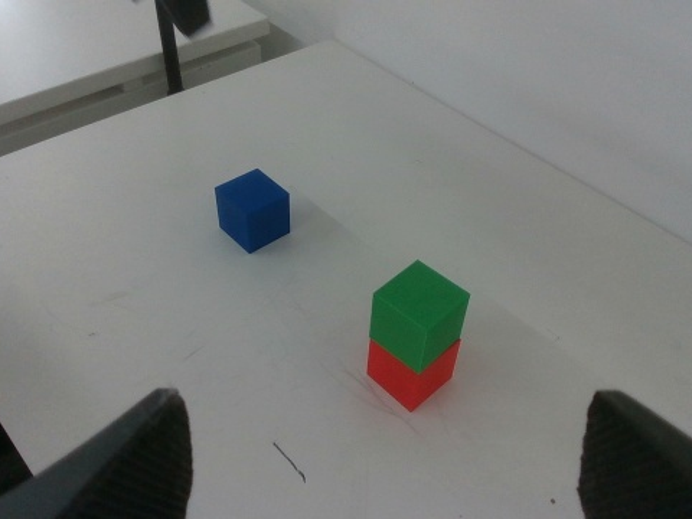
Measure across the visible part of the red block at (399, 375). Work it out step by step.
Real size: about 6.7 cm
Endpoints: (369, 375), (451, 375)
Size in pixels = 451 - 369 = 82 px
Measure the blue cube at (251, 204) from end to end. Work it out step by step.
Real size: about 6.7 cm
Endpoints: (238, 177), (269, 240)
Size in pixels = sqrt((269 - 238)^2 + (240 - 177)^2) = 70 px
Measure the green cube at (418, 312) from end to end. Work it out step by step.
Real size: about 6.8 cm
Endpoints: (389, 350), (445, 279)
Size in pixels = sqrt((445 - 389)^2 + (350 - 279)^2) = 90 px
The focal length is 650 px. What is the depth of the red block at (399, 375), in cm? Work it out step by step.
Depth = focal length * real size / size in pixels = 650 * 6.7 / 82 = 53.1 cm
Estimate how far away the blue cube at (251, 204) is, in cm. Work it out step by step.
Depth = focal length * real size / size in pixels = 650 * 6.7 / 70 = 62.2 cm
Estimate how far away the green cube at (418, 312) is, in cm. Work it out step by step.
Depth = focal length * real size / size in pixels = 650 * 6.8 / 90 = 49.1 cm
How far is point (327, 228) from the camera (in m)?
0.658
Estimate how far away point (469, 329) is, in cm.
58.2
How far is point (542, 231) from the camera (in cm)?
67.9
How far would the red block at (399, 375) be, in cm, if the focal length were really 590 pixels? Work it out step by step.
Depth = focal length * real size / size in pixels = 590 * 6.7 / 82 = 48.2 cm
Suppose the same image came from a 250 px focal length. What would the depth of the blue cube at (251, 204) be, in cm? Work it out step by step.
Depth = focal length * real size / size in pixels = 250 * 6.7 / 70 = 23.9 cm
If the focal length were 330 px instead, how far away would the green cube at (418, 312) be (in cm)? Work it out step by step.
Depth = focal length * real size / size in pixels = 330 * 6.8 / 90 = 24.9 cm
